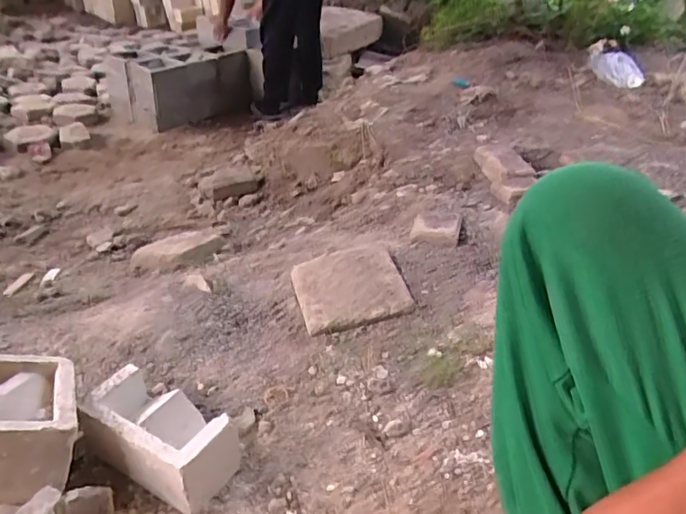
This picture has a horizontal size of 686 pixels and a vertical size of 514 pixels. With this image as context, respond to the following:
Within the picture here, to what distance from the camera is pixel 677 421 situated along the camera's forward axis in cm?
35.2

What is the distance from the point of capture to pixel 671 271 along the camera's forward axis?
1.190 ft

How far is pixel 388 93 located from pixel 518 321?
171.1 centimetres

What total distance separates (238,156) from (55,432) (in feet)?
5.526

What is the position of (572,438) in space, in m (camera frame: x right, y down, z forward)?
(0.172, 0.137, 0.406)

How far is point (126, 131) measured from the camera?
7.753ft

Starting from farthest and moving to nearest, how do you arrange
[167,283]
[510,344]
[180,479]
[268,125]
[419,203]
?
[268,125] → [419,203] → [167,283] → [180,479] → [510,344]

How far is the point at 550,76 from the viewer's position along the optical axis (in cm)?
208.1

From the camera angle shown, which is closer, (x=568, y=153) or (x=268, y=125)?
(x=568, y=153)

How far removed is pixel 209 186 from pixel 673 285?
1681 mm

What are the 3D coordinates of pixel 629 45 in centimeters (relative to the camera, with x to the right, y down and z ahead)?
(118.2, -87.3, 222.5)

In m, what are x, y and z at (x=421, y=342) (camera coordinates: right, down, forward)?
(0.135, 0.147, 0.932)

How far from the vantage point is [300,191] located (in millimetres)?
1863

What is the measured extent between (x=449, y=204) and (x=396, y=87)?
878 millimetres

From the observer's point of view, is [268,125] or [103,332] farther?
[268,125]

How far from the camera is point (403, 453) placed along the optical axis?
75.8 centimetres

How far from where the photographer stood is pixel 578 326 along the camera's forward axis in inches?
14.77

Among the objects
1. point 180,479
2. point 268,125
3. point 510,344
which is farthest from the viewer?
point 268,125

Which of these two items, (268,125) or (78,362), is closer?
(78,362)

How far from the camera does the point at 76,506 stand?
636mm

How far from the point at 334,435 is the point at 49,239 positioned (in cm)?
131.6

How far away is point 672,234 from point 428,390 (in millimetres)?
543

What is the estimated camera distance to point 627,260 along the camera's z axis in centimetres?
36.8
